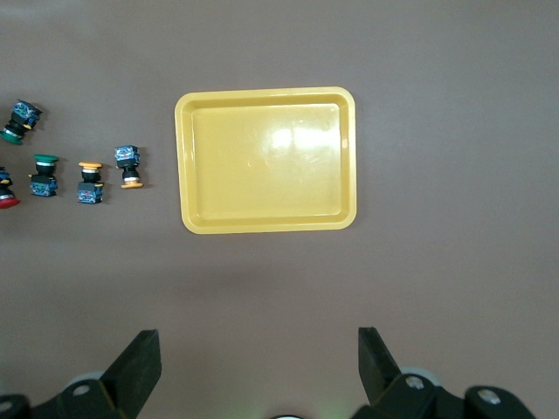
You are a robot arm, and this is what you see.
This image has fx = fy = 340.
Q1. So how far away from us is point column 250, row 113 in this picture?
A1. The depth is 648 millimetres.

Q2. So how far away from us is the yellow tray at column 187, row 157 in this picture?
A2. The depth is 644 millimetres.

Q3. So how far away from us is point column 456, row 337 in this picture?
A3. The depth is 685 millimetres.

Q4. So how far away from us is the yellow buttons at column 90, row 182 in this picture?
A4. The depth is 648 millimetres.

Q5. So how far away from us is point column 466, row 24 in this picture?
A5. The depth is 619 millimetres.

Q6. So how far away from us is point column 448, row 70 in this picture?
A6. The depth is 629 millimetres.

